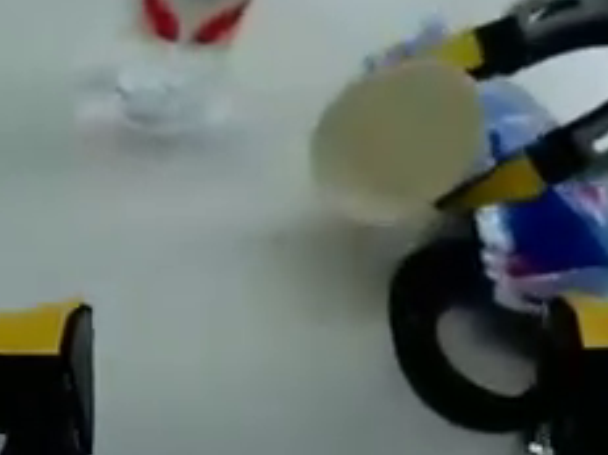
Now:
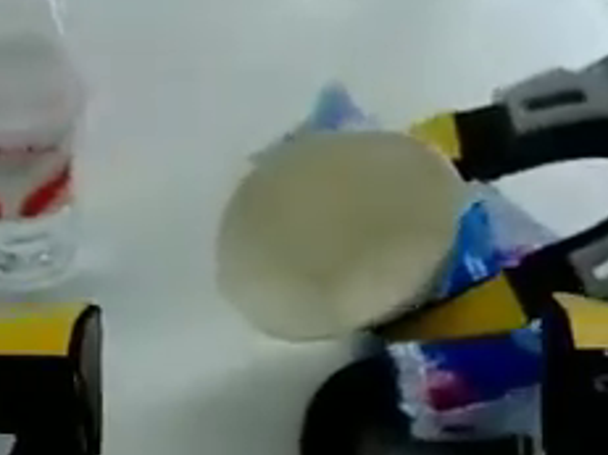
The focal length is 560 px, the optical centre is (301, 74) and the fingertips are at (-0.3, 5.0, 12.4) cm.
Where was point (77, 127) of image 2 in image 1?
out of view
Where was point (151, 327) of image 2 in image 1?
[264, 178]
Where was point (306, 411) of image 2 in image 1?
[394, 269]
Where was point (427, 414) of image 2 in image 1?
[506, 281]
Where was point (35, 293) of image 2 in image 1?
[164, 137]
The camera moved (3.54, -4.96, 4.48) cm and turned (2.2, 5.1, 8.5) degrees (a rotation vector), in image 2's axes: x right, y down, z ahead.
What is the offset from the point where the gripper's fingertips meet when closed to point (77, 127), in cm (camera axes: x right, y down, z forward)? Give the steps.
In image 1: out of view, so can't triangulate
Estimated depth ~ 18.7 cm
Right of the camera ~ -8.0 cm
Down from the camera ~ 1.9 cm
From the fingertips = (right, down, depth) - fingertips = (-8.0, 1.9, 18.7) - (-0.3, 5.0, 12.4) = (-7.7, -3.1, 6.3) cm
Between the fingers? no
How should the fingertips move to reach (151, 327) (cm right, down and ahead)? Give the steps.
In image 1: (264, 178)
Lens distortion: too large to triangulate
Estimated depth ~ 23.6 cm
Right of the camera ~ -7.0 cm
Down from the camera ~ 11.8 cm
From the fingertips = (right, down, depth) - fingertips = (-7.0, 11.8, 23.6) - (-0.3, 5.0, 12.4) = (-6.7, 6.8, 11.2) cm
Between the fingers? no
